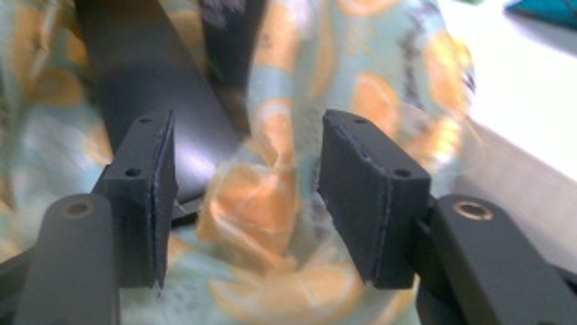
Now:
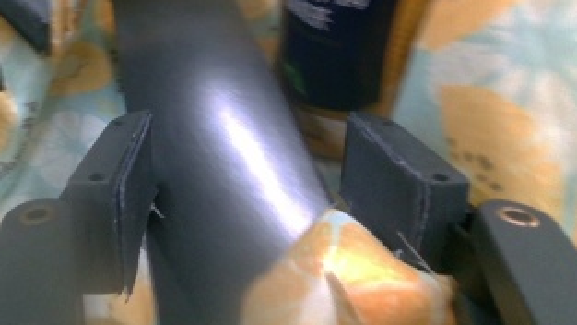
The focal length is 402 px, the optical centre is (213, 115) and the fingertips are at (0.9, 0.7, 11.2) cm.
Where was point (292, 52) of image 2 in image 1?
[210, 51]
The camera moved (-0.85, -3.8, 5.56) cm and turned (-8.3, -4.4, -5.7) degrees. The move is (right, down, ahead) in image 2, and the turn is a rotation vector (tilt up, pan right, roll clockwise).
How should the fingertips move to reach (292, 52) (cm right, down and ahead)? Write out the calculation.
Match in image 1: (210, 51)
Lens distortion: small
With the camera's turn undone = (210, 51) rotated by (8.3, 4.4, 5.7) degrees = (251, -9)
Shift in y = -9 - 52 = -61 px
Pixels from centre = -9 - 115 = -124 px
Depth = (focal length * move down - pixels from centre * move ahead) / shift = (402 * (-3.8) - (-124) * 5.56) / (-61) = (-1527.6 - (-689.44)) / (-61) = -838.16 / (-61) = 13.7 cm
Right of the camera = (x - centre x) * depth / focal length = (292 - 213) * 13.7 / 402 = 2.7 cm
Down from the camera = (y - centre y) * depth / focal length = (52 - 115) * 13.7 / 402 = -2.1 cm
Offset = (right, down, depth) - fingertips = (2.7, -2.1, 13.7) - (0.9, 0.7, 11.2) = (1.8, -2.8, 2.5) cm
Between the fingers? no
